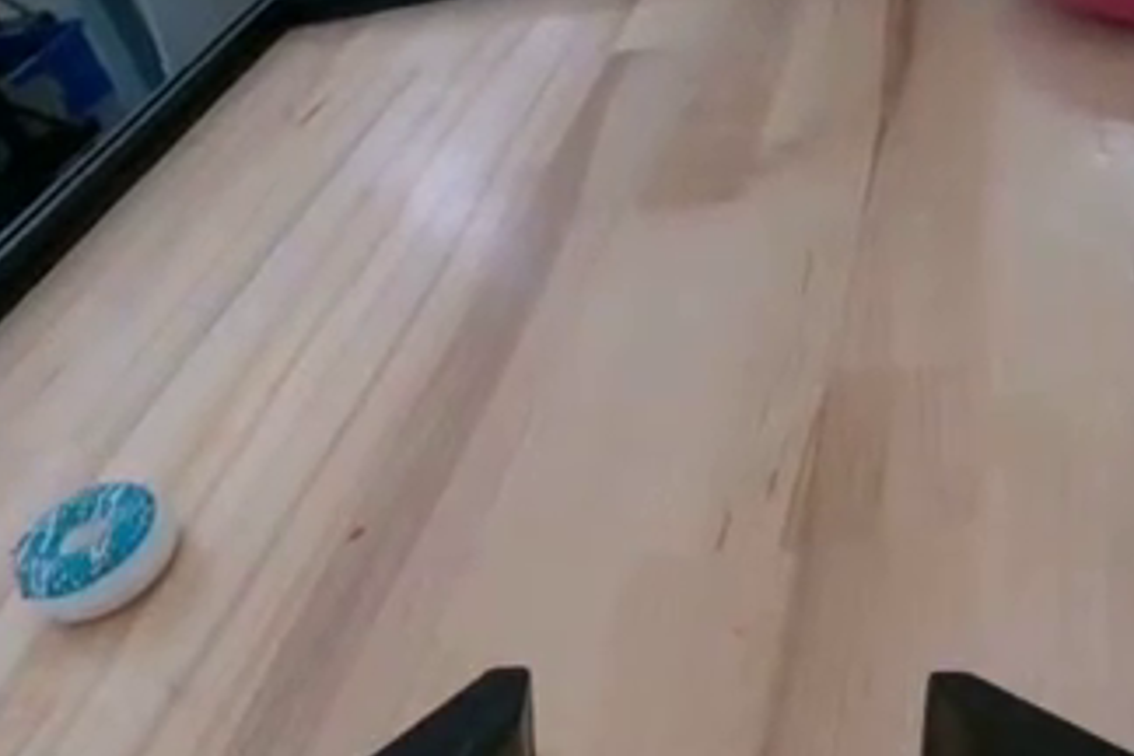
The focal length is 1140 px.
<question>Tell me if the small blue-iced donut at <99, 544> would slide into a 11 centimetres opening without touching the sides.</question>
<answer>Yes.</answer>
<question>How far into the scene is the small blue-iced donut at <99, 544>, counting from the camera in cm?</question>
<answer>~33.6 centimetres.</answer>
